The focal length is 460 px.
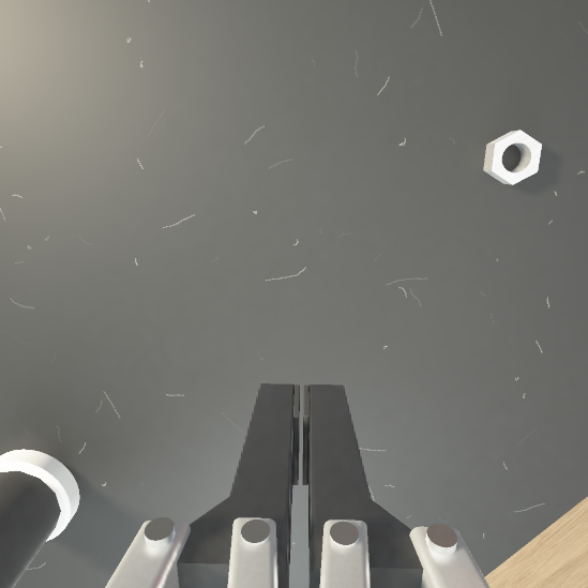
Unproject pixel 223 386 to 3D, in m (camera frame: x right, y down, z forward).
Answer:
(-0.061, 0.080, 0.403)

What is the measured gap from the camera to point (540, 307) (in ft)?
1.22

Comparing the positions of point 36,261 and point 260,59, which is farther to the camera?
point 36,261

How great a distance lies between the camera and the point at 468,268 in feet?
1.20

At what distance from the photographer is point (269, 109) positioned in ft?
1.11

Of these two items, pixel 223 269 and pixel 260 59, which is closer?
pixel 260 59

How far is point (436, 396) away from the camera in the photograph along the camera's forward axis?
1.304 ft

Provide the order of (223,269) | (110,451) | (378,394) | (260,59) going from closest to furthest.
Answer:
(260,59)
(223,269)
(378,394)
(110,451)

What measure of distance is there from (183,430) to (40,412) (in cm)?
13.0

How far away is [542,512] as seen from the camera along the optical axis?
42.5 centimetres

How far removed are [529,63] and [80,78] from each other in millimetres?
321

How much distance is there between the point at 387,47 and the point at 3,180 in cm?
30.6

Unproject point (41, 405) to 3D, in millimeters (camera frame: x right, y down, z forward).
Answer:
(-226, 100, 416)

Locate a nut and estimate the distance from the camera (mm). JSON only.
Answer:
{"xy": [526, 157], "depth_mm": 332}

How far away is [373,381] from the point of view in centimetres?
39.6

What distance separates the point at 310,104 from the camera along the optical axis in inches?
13.28

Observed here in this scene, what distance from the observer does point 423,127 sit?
338 mm

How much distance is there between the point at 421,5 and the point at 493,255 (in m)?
0.19
